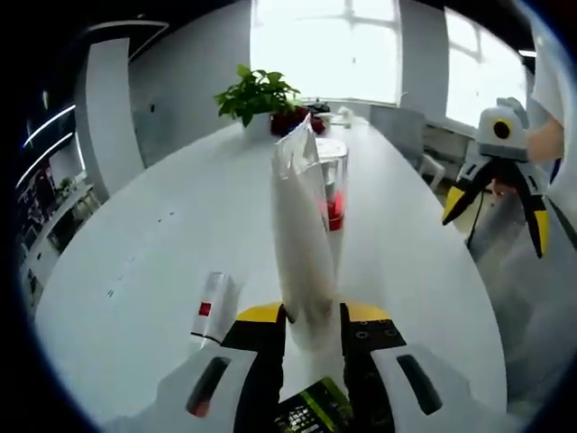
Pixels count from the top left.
The potted plant at 255,98 sits 63 centimeters from the camera.
In this photo, of the long white table at 161,235 and the spot at pixel 349,268, the more distant one is the long white table at 161,235.
The range from the camera to the spot at pixel 311,299 is 9 centimeters.
Measured from the camera, the spot at pixel 351,224 is 31 centimeters away.
The long white table at 161,235 lies at a distance from the spot at pixel 311,299 of about 35 centimeters.
The distance between the lens and the spot at pixel 218,72 is 157 centimeters.
